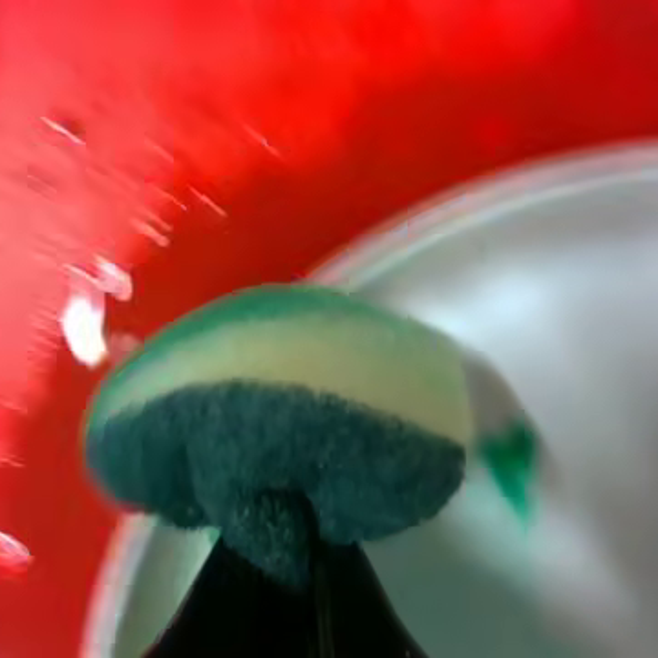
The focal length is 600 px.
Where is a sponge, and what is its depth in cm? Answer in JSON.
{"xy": [287, 403], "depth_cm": 7.6}
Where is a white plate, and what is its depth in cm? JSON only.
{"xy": [649, 273], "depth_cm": 10.1}
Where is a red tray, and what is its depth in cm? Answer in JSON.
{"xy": [117, 156], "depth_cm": 10.8}
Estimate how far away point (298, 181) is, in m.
0.108
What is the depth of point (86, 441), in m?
0.108
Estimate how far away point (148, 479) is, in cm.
8.3
